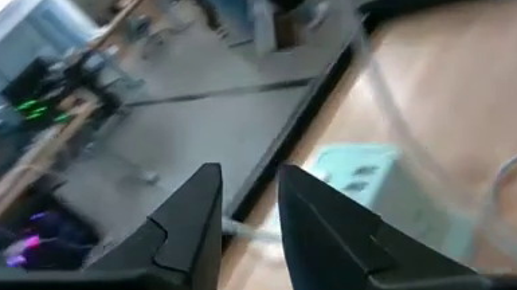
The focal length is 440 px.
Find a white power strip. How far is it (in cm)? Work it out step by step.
Position in the image: (361, 168)
Edge pixels: (331, 146), (472, 237)
Size in pixels = sqrt((472 - 331)^2 + (237 - 146)^2) = 168 px
True size: about 10.4 cm
Distance from the camera = focal length * true size / size in pixels = 440 * 10.4 / 168 = 27.2 cm
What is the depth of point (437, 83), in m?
0.409
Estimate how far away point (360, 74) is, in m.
0.514
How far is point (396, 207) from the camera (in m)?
0.253
